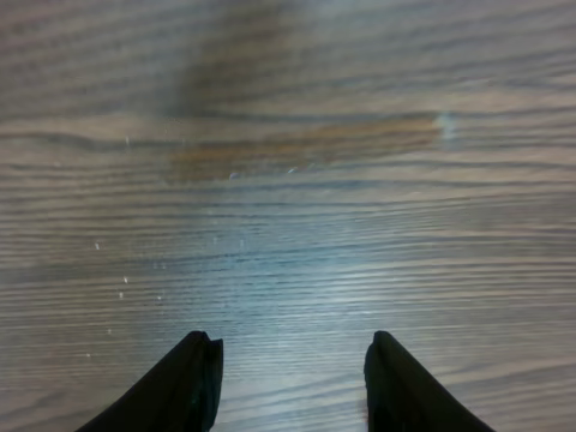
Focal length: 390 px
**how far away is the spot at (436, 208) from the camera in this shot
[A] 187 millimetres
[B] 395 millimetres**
A

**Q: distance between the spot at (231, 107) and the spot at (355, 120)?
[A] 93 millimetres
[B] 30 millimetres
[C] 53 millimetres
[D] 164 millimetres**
C

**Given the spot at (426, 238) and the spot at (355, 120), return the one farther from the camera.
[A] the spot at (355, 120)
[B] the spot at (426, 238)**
B

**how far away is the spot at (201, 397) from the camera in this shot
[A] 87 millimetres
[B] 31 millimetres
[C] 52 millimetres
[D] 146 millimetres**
A

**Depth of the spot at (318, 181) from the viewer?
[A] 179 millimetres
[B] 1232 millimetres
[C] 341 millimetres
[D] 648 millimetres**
A

